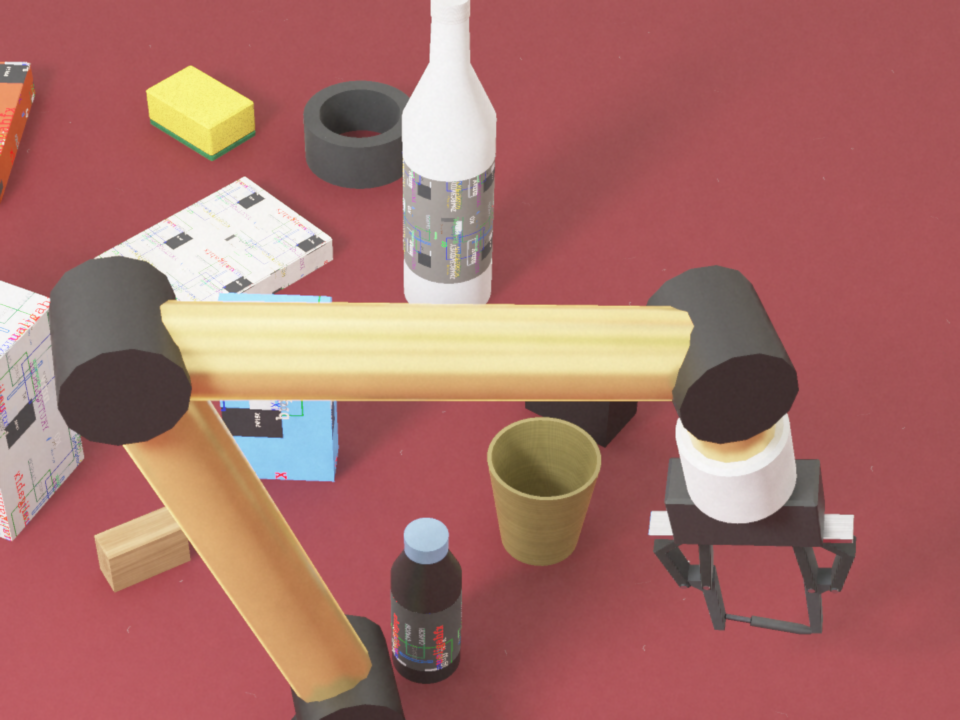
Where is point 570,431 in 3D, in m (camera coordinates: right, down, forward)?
(0.068, 0.054, 1.424)

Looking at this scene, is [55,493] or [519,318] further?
[55,493]

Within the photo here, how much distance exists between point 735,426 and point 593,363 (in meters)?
0.092

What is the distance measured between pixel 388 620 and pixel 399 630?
71 mm

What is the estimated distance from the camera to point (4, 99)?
1792 mm

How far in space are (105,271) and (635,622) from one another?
0.568 metres

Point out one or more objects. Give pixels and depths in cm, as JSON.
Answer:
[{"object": "cup", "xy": [542, 472], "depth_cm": 145.4}]

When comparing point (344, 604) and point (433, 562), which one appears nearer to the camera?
point (433, 562)

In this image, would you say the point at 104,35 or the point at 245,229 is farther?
the point at 104,35

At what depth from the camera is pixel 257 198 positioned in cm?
171.2

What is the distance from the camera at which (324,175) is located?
176.6cm

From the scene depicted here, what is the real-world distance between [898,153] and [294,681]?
91.0cm

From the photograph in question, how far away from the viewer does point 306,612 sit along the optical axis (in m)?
1.139

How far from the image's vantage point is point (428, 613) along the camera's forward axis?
130.0cm

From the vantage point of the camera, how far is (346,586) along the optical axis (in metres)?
1.418

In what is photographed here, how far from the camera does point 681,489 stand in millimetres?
1159

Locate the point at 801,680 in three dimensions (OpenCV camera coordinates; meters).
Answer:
(0.231, 0.230, 1.363)

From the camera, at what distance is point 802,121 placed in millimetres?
1854
